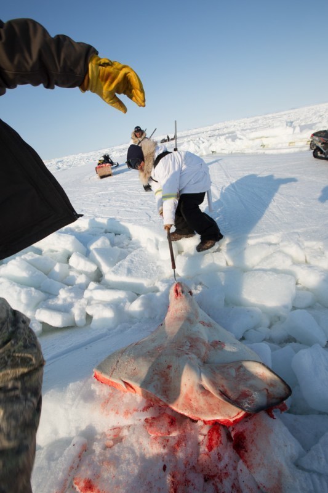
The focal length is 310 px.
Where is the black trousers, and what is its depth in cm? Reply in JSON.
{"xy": [195, 218], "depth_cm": 344.9}
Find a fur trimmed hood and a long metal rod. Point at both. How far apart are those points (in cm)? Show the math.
Fur trimmed hood: pixel (148, 159), depth ≈ 320.1 cm
Long metal rod: pixel (171, 252), depth ≈ 298.7 cm
Difference across the image ≈ 97.7 cm
Depth difference = 320.1 - 298.7 = 21.4 cm
Straight-line distance = sqrt(difference across the image^2 + depth difference^2) = sqrt(97.7^2 + 21.4^2) = 100.0 cm
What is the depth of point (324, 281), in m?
2.500
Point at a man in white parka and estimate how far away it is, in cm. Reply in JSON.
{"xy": [176, 190], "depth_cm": 321.3}
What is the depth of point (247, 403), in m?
1.426
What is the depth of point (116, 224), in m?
4.549
